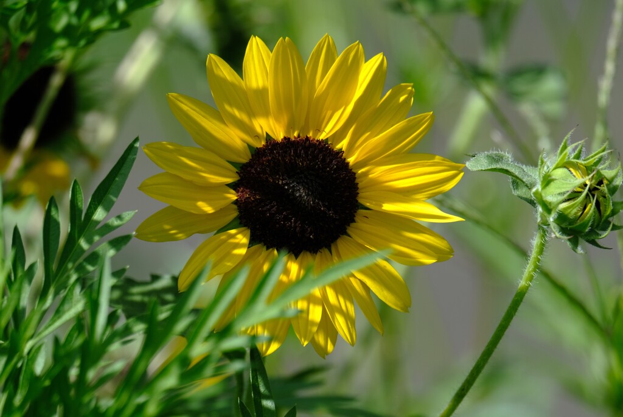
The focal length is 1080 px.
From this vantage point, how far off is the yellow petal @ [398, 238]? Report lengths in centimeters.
Looks like 32.8cm.

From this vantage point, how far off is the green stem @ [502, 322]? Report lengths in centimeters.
Looks like 29.8cm.

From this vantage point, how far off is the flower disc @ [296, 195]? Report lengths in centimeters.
Looks like 34.6cm.

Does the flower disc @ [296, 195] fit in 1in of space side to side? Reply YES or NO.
NO

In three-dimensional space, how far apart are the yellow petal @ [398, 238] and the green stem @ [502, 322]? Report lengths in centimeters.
I get 4.6cm.

